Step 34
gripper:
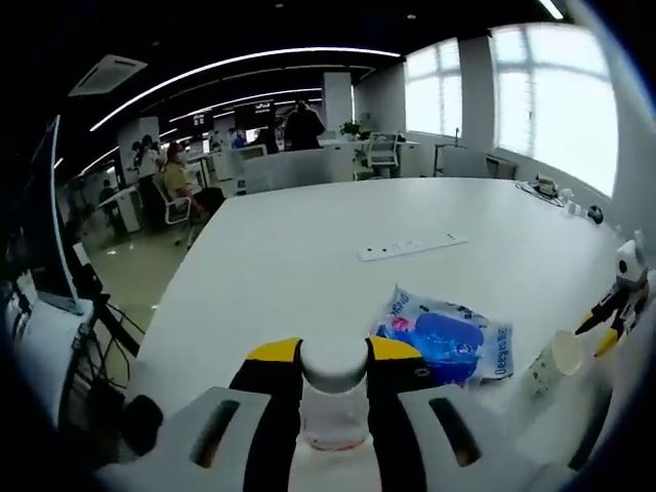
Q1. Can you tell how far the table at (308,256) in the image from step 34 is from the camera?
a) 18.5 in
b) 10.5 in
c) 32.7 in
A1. a

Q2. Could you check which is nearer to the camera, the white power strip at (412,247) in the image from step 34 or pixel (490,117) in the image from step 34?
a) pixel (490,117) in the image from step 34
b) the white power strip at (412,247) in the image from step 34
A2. b

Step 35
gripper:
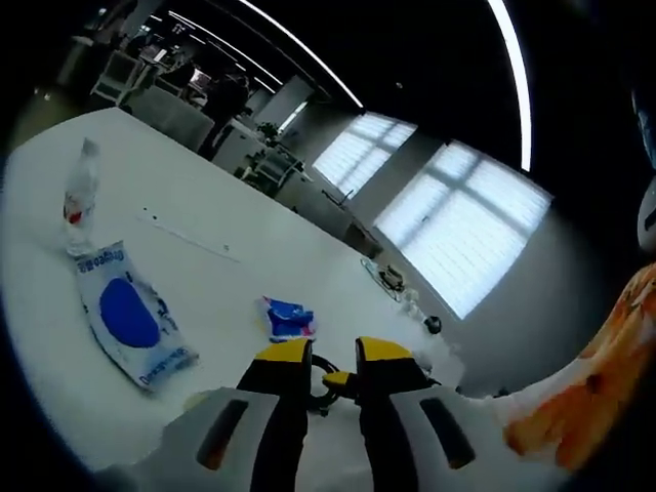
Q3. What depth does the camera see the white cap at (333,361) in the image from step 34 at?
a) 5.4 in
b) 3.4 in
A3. b

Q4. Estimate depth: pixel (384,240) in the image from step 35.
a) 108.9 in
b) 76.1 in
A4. a

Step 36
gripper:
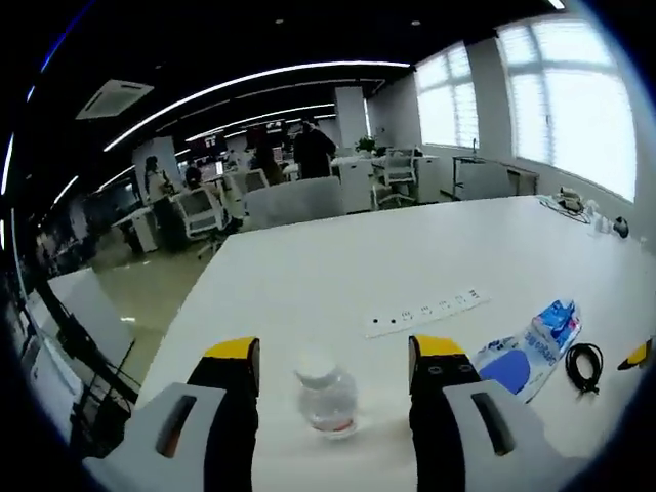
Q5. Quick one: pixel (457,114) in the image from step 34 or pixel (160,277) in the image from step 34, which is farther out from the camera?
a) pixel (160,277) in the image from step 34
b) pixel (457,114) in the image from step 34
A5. b

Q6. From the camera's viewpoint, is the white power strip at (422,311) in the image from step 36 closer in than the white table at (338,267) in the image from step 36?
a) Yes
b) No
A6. a

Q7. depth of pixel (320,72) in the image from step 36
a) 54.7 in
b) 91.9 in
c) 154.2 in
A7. c

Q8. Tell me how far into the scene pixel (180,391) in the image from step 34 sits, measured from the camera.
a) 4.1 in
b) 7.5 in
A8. b

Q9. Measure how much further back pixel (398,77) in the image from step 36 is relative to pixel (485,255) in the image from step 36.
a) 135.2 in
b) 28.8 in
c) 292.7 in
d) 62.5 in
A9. a

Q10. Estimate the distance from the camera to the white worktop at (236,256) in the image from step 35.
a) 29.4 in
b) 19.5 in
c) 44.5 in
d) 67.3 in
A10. b

